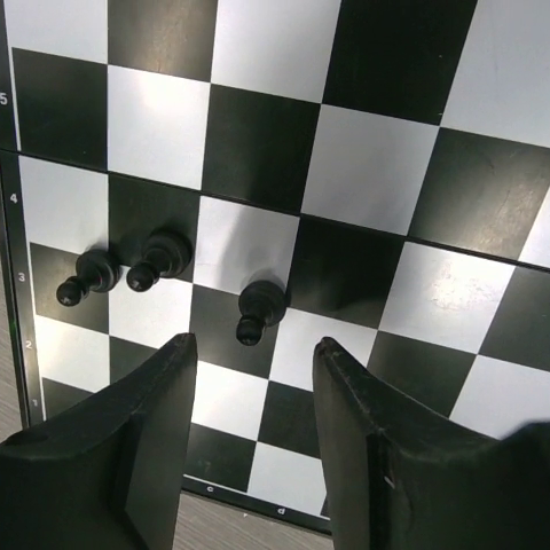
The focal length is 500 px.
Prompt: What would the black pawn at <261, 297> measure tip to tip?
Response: approximately 0.019 meters

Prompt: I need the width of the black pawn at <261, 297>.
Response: approximately 0.014 meters

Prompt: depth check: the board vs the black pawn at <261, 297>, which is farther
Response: the black pawn

